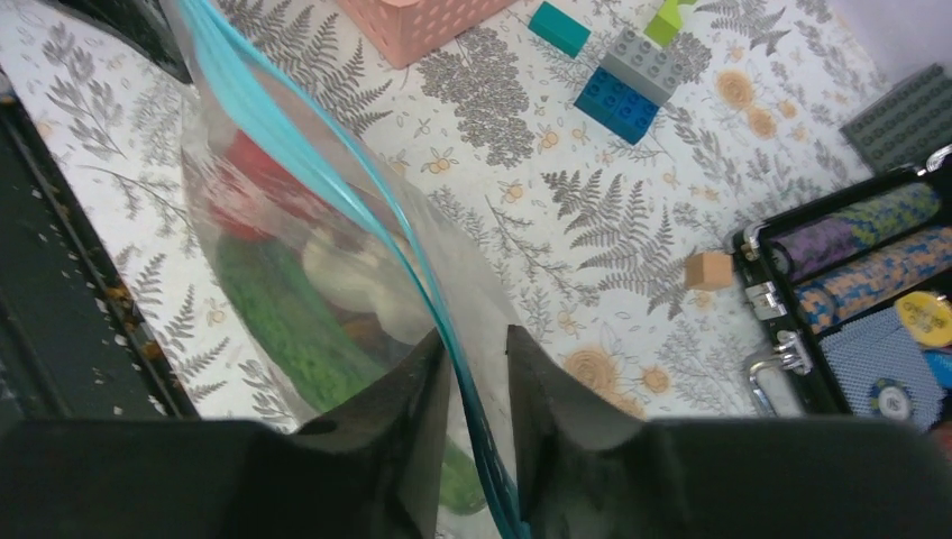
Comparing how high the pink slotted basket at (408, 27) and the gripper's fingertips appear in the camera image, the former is higher.
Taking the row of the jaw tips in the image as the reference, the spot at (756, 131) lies above it.
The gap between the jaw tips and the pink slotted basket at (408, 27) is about 27.4 cm.
